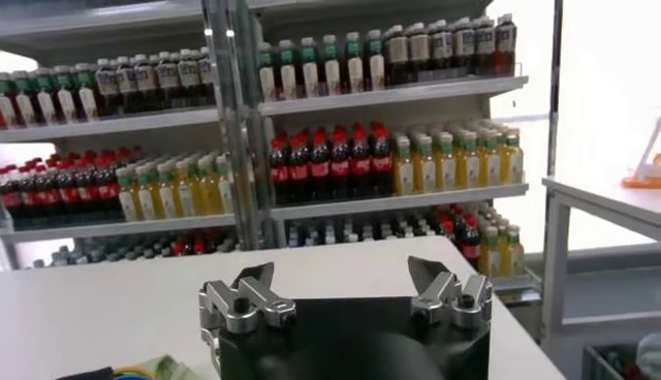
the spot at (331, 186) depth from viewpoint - 1192 mm.
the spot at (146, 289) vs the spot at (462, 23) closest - The spot at (146, 289).
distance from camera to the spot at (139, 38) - 1337 mm.
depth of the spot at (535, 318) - 1174 mm.
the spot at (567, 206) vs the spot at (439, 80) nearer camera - The spot at (567, 206).
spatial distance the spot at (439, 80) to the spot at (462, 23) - 186 mm.
